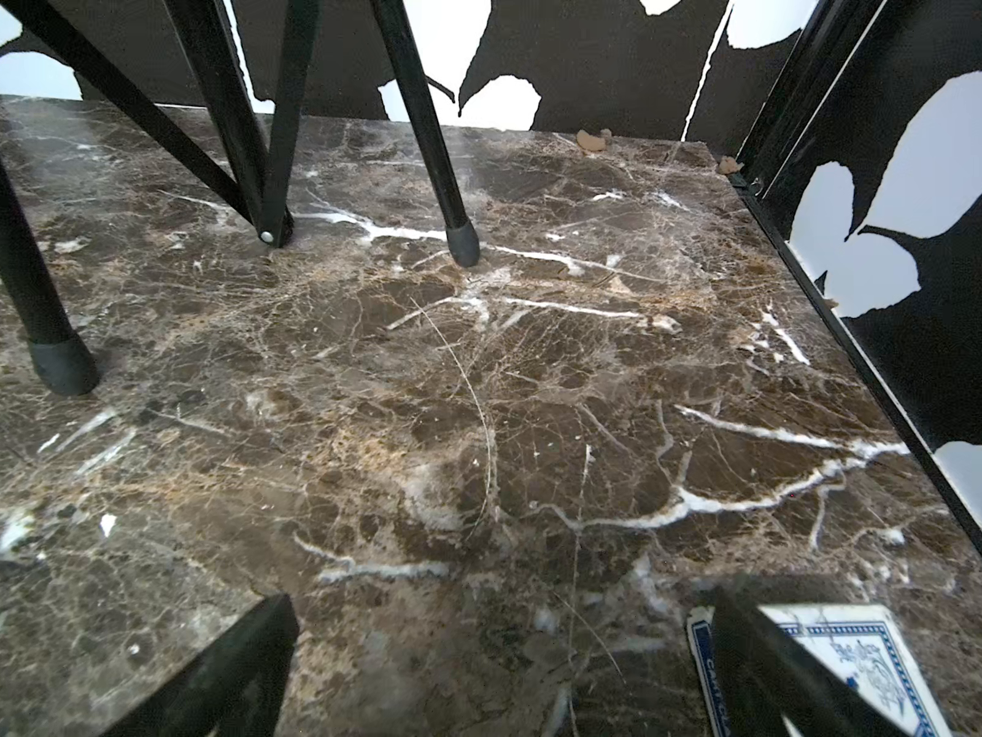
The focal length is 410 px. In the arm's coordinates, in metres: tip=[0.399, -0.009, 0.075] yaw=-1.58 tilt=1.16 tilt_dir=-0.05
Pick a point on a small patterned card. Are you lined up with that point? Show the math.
Small patterned card: at (850, 635)
Going straight down, the gripper lands at: (479, 660)
Error right in the image ≈ 0.128 m
Error up in the image ≈ 0.007 m
Image right, in the arm's axes = (cos(yaw), sin(yaw)) = (cos(-1.58), sin(-1.58)) = (-0.009, -1.000)
Image up, in the arm's axes = (-sin(yaw), cos(yaw)) = (1.000, -0.009)
Move = error right · image right + error up · image up = 0.128 · (-0.009, -1.000) + 0.007 · (1.000, -0.009) = (0.006, -0.128) m
New position = tip + move = (0.399, -0.009) + (0.006, -0.128) = (0.405, -0.137) m
Length of the move = √(0.006² + (-0.128)²) = 0.128 m
Lined up (within 0.02 m)? 0.128 ≥ 0.02, so no
